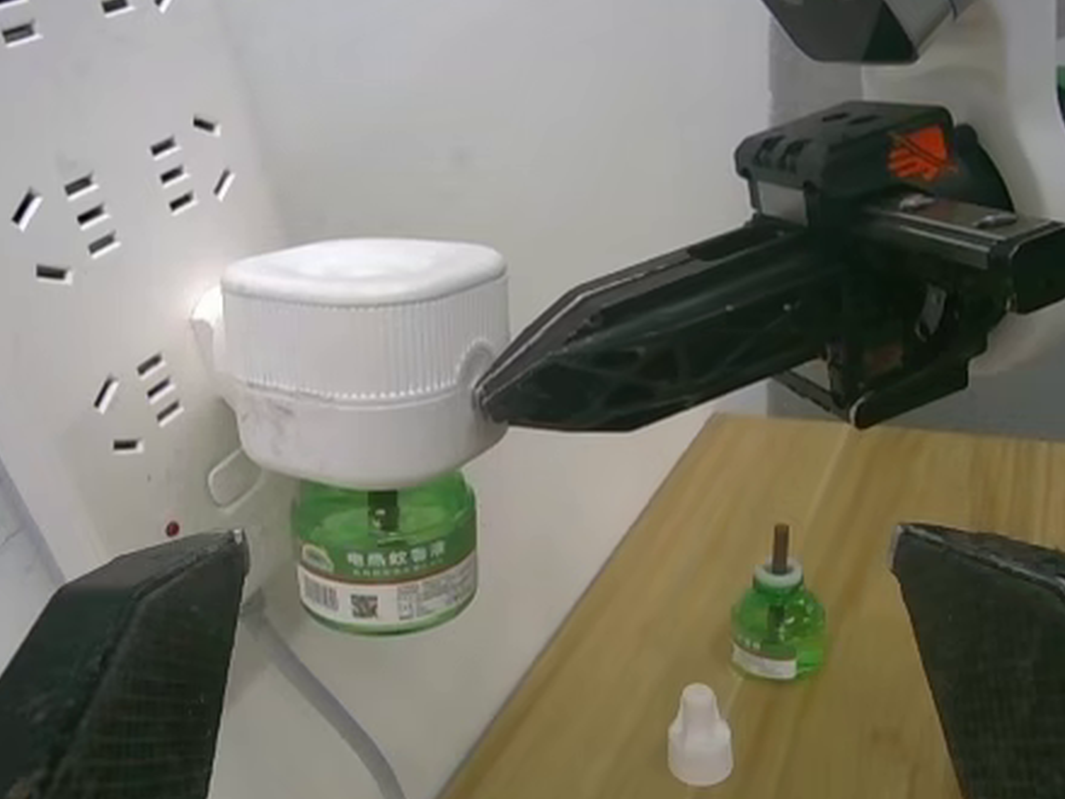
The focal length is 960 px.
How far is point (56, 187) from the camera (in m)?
0.187
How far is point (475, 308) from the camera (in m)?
0.188
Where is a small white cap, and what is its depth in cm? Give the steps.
Pixel: (695, 732)
Edges: (669, 734), (729, 734)
Apparent span = 729 - 669 = 60 px
Actual span ≈ 2.5 cm
Distance from the camera = focal length · actual span / apparent span = 960 · 2.5 / 60 = 40.0 cm
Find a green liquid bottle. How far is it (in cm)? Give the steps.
Pixel: (381, 553)
Edges: (297, 564), (476, 548)
Apparent span = √((476 - 297)² + (564 - 548)²) = 180 px
Actual span ≈ 4.0 cm
Distance from the camera = focal length · actual span / apparent span = 960 · 4.0 / 180 = 21.3 cm
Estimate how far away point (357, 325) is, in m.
0.181
